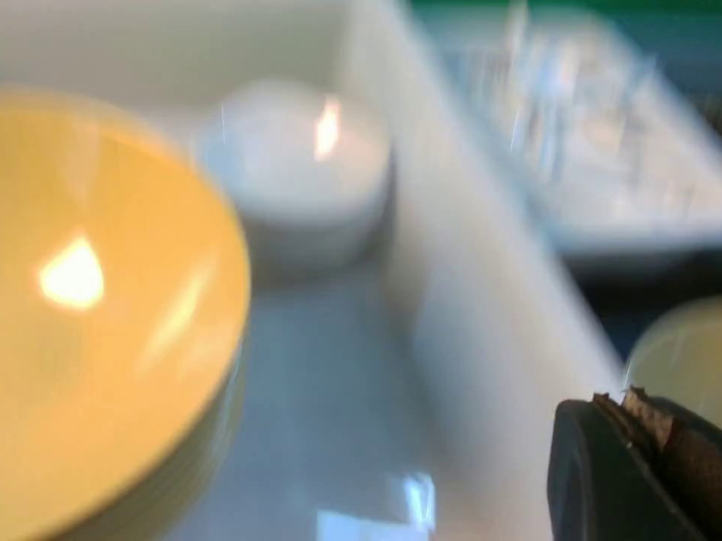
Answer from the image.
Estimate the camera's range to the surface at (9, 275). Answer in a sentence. The camera is separated from the surface at (9, 275) by 30.9 cm.
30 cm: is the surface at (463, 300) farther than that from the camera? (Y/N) Y
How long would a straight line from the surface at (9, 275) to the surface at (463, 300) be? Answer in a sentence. Taking depth into account, the surface at (9, 275) and the surface at (463, 300) are 23.0 cm apart.
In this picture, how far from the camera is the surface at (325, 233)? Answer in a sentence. From the lens, the surface at (325, 233) is about 44.7 cm away.
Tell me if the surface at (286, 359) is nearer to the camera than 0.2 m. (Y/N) N
